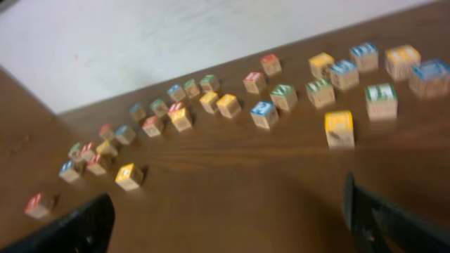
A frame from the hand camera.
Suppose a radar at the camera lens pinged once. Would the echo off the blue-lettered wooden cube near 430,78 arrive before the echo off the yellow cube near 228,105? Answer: Yes.
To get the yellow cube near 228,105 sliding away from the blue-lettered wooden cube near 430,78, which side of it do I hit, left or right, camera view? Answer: Right.
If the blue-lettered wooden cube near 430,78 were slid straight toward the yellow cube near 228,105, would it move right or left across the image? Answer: Left.
